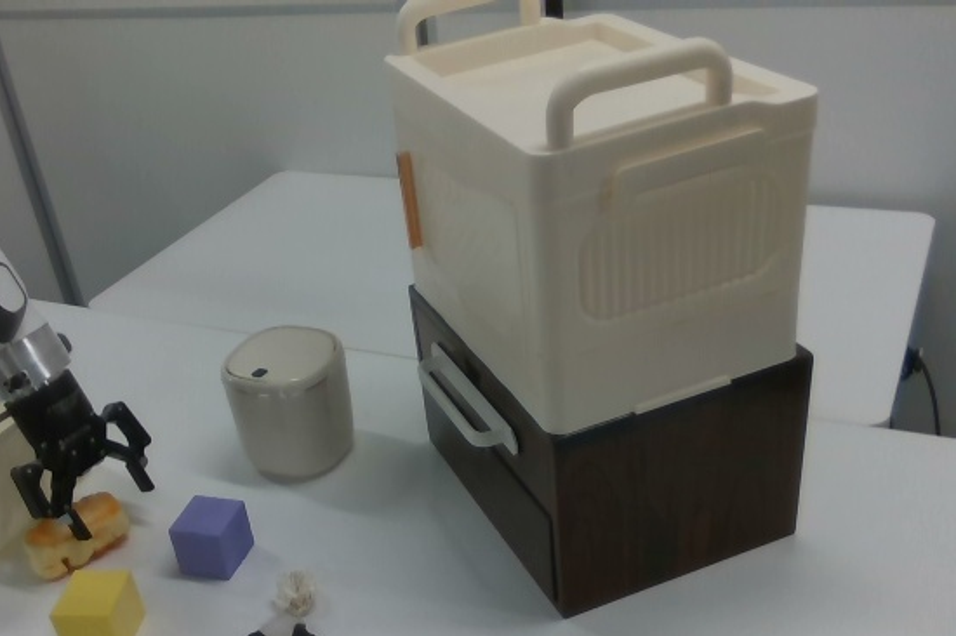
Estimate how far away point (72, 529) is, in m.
1.111
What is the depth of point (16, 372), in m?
1.056
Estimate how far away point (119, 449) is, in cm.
114.7
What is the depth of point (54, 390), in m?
1.080
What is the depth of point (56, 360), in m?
1.080
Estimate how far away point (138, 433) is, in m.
1.171
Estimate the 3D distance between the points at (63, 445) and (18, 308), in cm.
17.3
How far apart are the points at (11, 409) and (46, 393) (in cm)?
4.6
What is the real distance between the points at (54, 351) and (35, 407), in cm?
6.0
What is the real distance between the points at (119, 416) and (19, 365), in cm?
13.4
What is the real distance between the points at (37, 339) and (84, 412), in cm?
9.0
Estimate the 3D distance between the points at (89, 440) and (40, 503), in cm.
8.3
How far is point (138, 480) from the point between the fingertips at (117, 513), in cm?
4.6
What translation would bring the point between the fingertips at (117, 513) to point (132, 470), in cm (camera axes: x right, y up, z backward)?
1.2, 4.7, -1.9
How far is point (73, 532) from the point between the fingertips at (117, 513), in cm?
5.9
